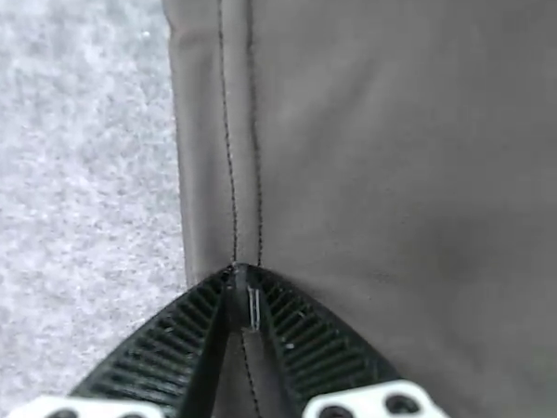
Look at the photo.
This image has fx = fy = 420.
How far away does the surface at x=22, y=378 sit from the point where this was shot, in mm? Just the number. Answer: 132
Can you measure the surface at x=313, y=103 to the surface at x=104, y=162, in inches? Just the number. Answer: 2.2
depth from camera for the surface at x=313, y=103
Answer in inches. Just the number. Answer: 4.1
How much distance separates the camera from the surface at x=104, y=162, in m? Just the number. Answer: 0.109
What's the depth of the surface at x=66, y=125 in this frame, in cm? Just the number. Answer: 10.5
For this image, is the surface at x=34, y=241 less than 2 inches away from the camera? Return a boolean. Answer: False
